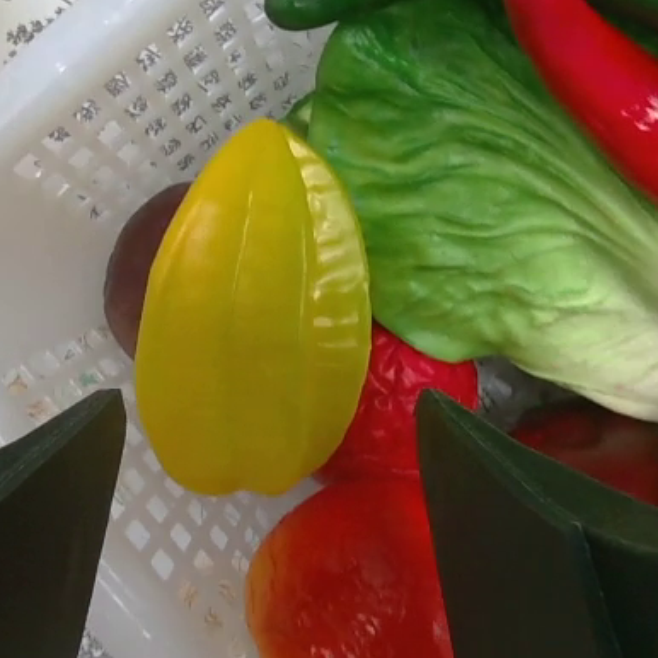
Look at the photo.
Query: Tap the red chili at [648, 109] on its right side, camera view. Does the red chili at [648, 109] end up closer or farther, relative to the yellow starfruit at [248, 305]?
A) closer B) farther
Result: A
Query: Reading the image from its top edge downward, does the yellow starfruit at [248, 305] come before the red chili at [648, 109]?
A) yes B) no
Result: B
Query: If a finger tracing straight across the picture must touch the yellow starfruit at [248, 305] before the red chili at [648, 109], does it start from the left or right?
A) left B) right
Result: A
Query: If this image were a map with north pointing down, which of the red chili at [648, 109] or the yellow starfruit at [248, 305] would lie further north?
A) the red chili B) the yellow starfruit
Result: B
